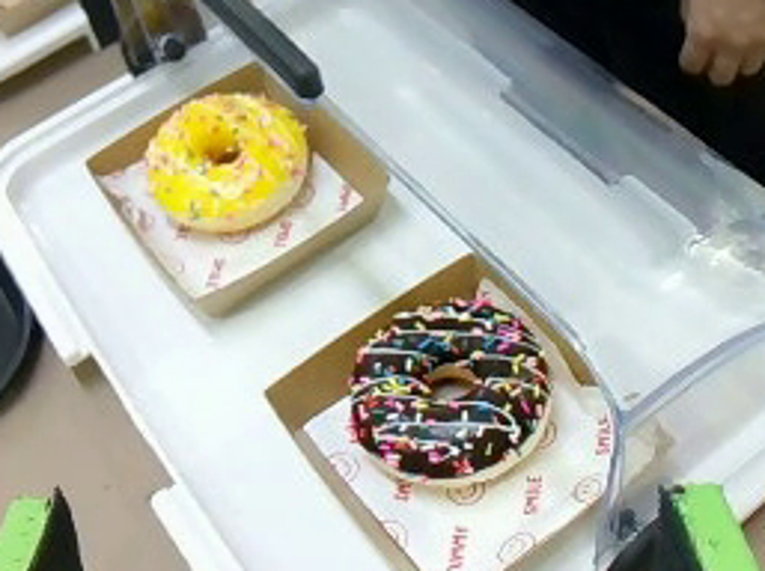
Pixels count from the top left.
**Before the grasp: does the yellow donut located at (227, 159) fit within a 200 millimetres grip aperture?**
Yes.

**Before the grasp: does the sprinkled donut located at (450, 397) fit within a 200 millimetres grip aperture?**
Yes.

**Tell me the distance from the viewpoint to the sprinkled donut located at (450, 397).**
The sprinkled donut located at (450, 397) sits about 48.4 centimetres away.

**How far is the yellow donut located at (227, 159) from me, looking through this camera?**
About 62.8 centimetres from the camera.

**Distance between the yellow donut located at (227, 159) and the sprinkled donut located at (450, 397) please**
Somewhere around 22.3 centimetres.

